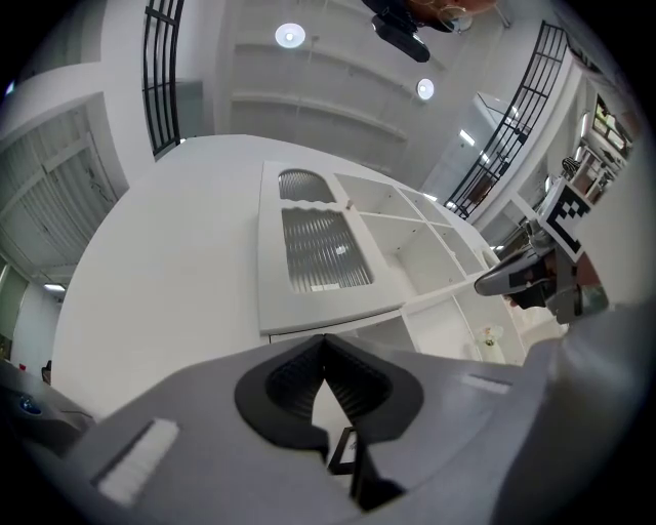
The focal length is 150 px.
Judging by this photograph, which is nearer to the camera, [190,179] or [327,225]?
[327,225]

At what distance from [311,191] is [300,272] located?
31.9cm

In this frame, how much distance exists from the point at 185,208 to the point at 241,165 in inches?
24.64

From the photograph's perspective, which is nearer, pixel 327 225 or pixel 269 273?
pixel 269 273

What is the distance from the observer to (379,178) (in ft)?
5.159

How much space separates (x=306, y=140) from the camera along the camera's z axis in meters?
3.655

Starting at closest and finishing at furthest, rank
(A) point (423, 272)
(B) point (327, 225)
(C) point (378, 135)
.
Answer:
(B) point (327, 225)
(A) point (423, 272)
(C) point (378, 135)

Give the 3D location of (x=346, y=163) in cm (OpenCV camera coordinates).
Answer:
(25.0, -112.4, 161.6)

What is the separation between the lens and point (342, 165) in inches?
60.06

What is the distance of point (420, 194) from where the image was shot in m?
0.886

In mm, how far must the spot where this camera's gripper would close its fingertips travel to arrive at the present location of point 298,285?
176

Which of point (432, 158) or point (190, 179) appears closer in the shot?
point (190, 179)

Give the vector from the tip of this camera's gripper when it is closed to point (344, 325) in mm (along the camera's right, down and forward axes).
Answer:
(27, 65, 155)

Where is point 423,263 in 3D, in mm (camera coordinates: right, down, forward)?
(458, 13, 649)

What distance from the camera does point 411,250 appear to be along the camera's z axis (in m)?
0.711

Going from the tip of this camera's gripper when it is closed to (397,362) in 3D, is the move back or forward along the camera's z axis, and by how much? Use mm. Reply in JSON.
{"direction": "back", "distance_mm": 45}

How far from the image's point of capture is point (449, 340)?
56.2 centimetres

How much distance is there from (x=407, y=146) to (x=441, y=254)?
426.2 cm

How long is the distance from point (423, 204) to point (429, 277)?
557 mm

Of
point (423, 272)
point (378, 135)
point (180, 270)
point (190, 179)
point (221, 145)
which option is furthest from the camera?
point (378, 135)

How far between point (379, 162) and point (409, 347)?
467.1 centimetres

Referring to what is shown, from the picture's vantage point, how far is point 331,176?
598 millimetres

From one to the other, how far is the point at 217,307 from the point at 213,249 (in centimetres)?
24.5

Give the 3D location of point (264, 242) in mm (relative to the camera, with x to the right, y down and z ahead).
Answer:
(-127, -37, 311)

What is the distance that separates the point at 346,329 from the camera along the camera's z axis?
26.2 cm

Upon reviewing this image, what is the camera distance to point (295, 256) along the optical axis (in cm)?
31.5

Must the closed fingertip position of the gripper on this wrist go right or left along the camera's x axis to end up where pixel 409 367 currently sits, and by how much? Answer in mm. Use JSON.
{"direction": "right", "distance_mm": 32}
